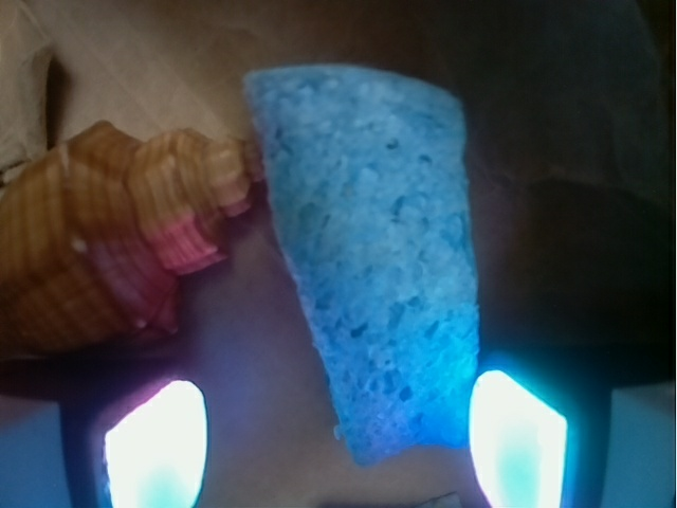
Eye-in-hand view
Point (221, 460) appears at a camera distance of 81 millimeters.
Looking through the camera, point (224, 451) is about 80 millimeters away.
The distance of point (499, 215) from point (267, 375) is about 64 millimeters.
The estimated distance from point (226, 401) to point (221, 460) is 15 millimeters.
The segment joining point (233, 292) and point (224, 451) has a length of 38 millimeters.
